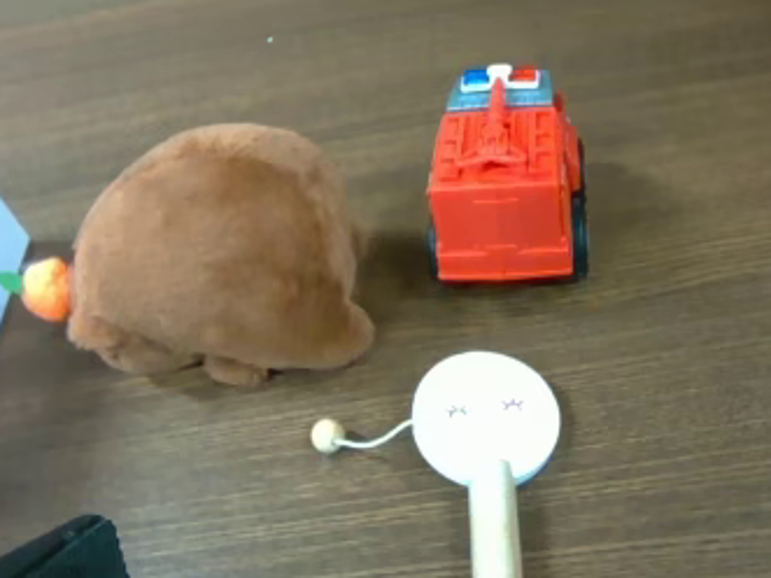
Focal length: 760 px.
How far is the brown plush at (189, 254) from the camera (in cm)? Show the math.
Physical size ≈ 9.9 cm
Edge pixels: (75, 254), (359, 254)
Apparent size = 359 - 75 = 284 px
Depth = focal length * physical size / apparent size = 760 * 9.9 / 284 = 26.5 cm
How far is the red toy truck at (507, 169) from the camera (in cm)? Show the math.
Physical size ≈ 8.4 cm
Edge pixels: (507, 66), (507, 280)
Apparent size = 280 - 66 = 214 px
Depth = focal length * physical size / apparent size = 760 * 8.4 / 214 = 29.8 cm
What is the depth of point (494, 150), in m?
0.268
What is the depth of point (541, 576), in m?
0.231
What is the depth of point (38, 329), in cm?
33.2
